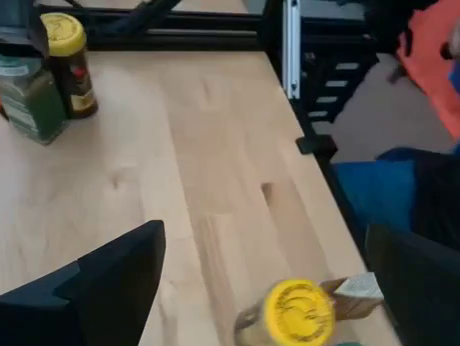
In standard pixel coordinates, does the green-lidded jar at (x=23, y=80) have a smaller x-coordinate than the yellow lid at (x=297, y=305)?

yes

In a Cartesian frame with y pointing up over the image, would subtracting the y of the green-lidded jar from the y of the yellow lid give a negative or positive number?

negative

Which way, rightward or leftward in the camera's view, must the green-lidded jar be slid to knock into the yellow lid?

rightward

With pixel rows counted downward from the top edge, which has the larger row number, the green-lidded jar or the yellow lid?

the yellow lid

